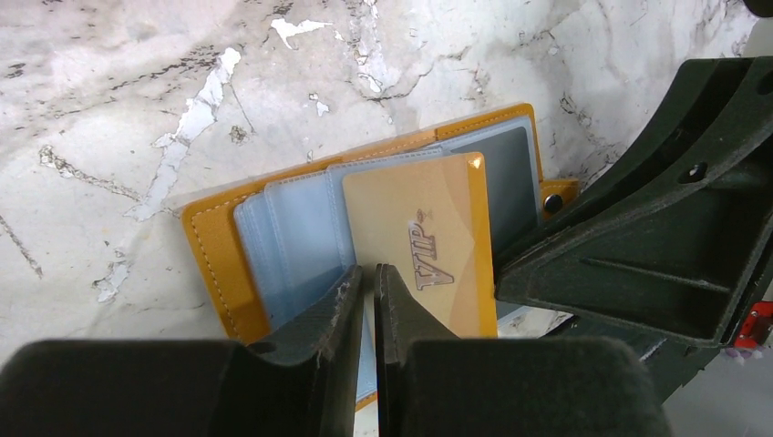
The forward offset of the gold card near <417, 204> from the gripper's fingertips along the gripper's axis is 19 mm.
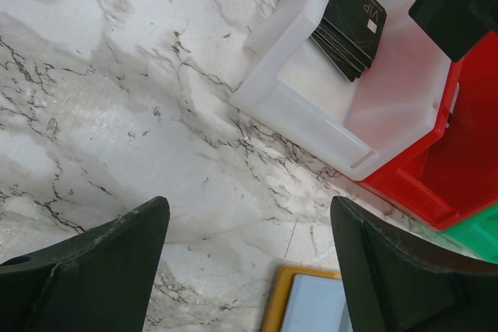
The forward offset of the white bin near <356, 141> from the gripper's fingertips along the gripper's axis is 71 mm.
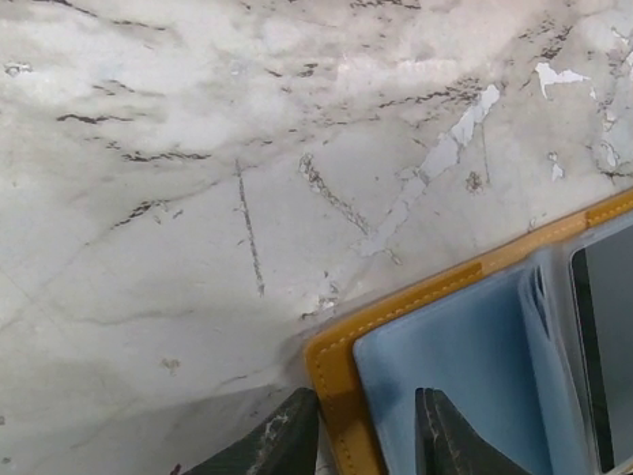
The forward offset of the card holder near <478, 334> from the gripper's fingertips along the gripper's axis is 27 mm.
